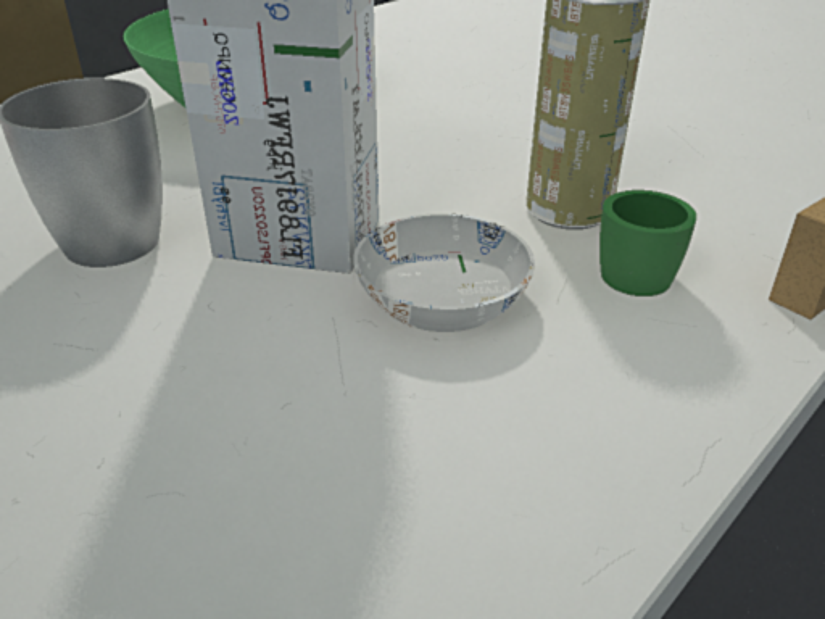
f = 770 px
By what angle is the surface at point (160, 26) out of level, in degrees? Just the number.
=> 69
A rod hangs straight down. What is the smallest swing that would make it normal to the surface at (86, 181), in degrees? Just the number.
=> 86
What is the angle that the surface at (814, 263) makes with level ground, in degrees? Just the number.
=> 90
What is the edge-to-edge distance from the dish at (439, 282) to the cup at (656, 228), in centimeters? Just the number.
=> 3.8
